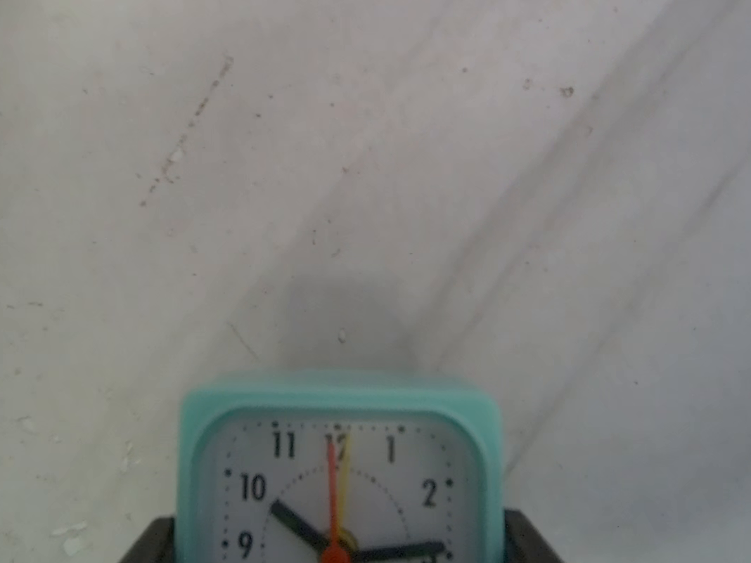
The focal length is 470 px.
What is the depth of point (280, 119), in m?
0.154
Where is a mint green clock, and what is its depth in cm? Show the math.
Position in the image: (337, 481)
Opposite edges: (175, 537), (503, 537)
Span in pixels = 503 - 175 = 328 px
Real span ~ 5.7 cm
Distance = focal length * real span / span in pixels = 470 * 5.7 / 328 = 8.2 cm
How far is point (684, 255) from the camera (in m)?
0.138
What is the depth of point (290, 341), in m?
0.143
